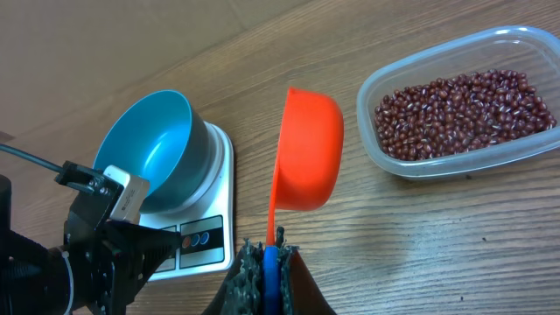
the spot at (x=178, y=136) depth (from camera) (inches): 16.5
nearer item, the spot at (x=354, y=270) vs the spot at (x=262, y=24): spot at (x=354, y=270)
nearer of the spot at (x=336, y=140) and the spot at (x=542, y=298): spot at (x=336, y=140)
